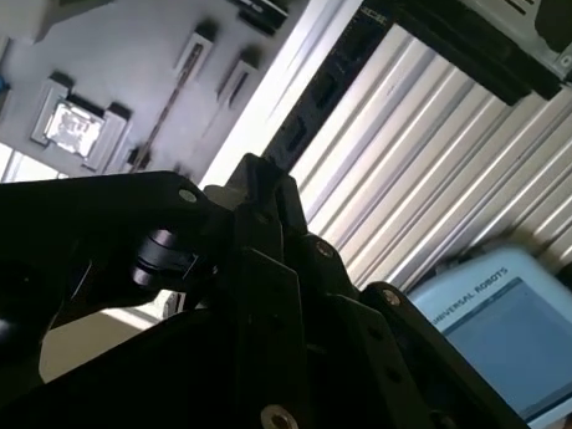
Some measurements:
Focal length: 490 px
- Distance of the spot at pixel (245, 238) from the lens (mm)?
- approximately 105 mm
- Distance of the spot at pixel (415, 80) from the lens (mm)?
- approximately 373 mm
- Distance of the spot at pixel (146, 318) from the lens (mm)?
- approximately 473 mm
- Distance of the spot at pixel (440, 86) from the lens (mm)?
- approximately 377 mm
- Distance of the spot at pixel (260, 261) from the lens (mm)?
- approximately 95 mm
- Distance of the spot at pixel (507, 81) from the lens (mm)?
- approximately 232 mm
